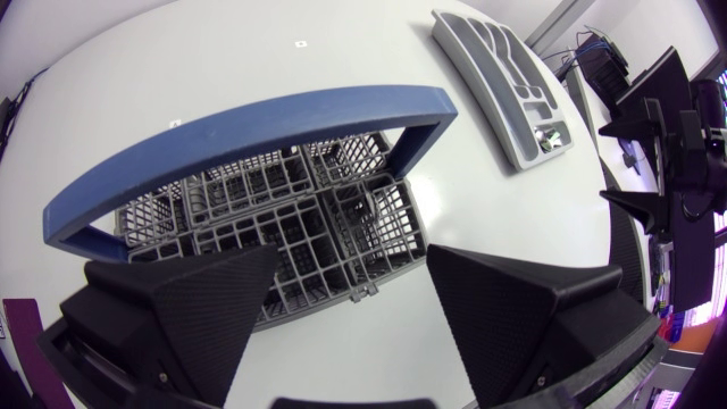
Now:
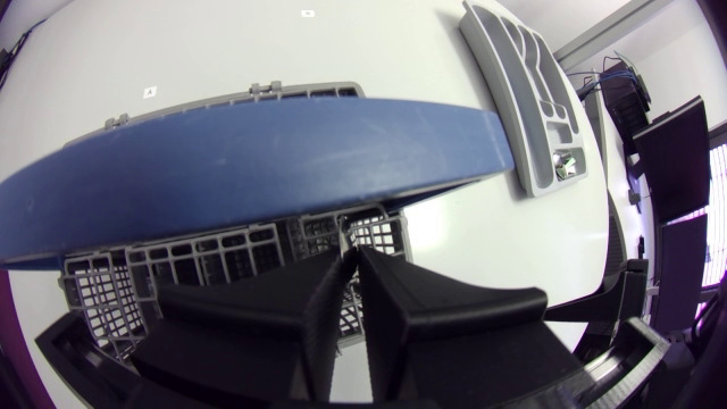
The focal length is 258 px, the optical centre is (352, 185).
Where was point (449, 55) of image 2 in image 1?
[426, 61]
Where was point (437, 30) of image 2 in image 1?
[413, 40]
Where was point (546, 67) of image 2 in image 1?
[518, 55]
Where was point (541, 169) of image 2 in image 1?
[525, 145]
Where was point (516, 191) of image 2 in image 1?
[505, 167]
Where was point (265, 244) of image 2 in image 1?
[310, 210]
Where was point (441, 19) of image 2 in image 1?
[415, 31]
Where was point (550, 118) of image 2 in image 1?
[526, 99]
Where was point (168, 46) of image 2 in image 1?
[185, 84]
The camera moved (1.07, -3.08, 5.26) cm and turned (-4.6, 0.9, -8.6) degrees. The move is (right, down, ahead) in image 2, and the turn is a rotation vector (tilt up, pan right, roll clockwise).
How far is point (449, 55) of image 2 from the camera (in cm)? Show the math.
Same point in image 1: (426, 61)
Lens distortion: too large to triangulate
Estimated depth: about 36.1 cm
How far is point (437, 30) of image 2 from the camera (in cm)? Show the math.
Same point in image 1: (413, 40)
Lens distortion: too large to triangulate
Estimated depth: about 37.0 cm
